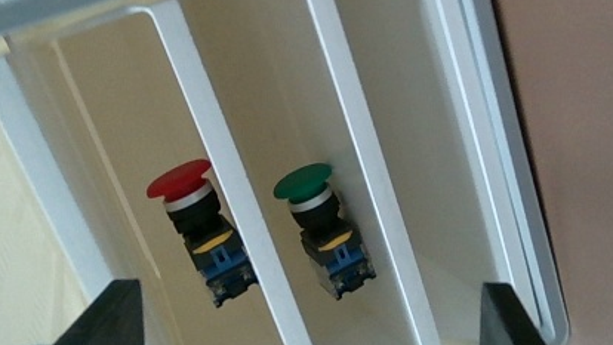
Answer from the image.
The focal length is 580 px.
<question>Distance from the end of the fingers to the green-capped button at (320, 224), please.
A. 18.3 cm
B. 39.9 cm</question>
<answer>A.</answer>
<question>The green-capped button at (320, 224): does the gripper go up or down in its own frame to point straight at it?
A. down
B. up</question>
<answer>A.</answer>
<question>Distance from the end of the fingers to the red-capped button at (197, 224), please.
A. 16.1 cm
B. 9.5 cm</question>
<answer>A.</answer>
